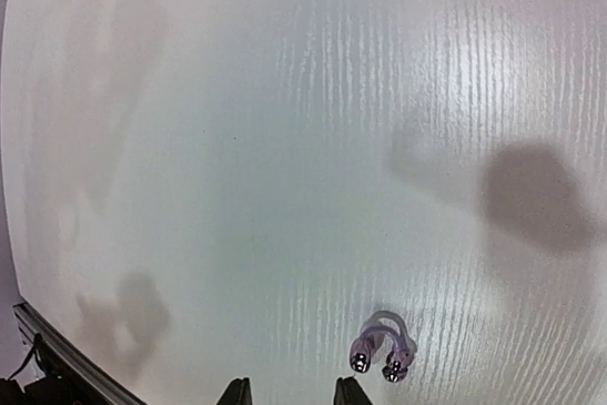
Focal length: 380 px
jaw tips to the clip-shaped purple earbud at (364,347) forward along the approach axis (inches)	2.3
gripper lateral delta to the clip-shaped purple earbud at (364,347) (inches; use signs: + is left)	-1.4
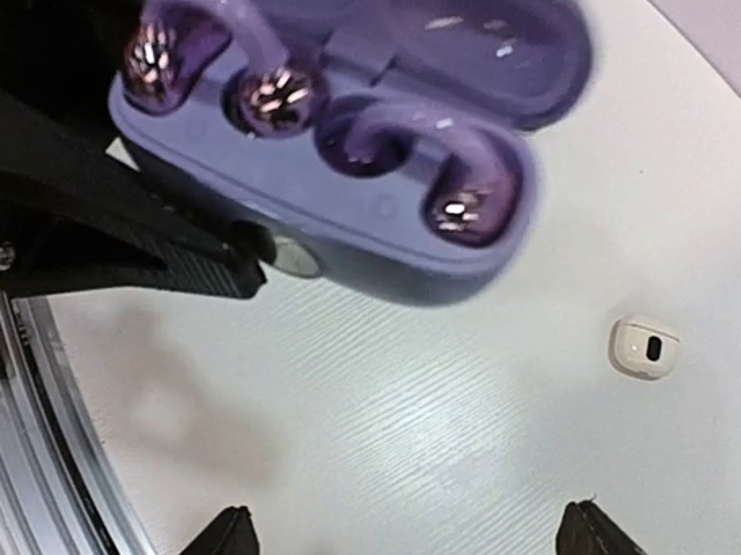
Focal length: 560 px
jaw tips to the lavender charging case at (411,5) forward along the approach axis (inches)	0.5
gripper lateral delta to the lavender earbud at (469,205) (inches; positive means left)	-0.3
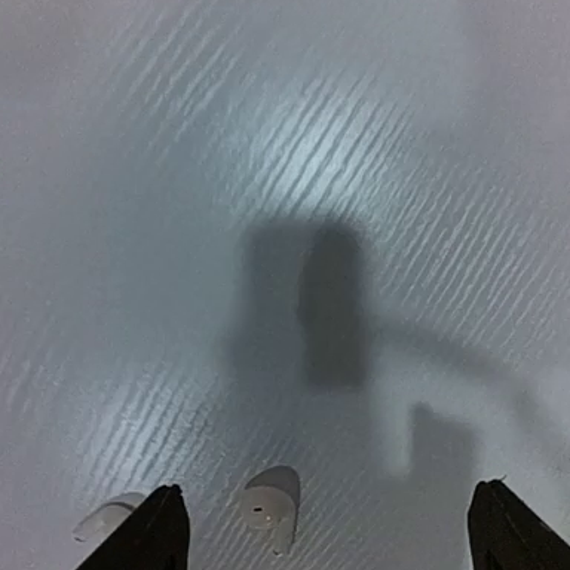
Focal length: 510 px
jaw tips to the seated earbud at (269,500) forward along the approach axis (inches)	1.9
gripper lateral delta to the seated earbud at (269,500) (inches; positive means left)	+0.8
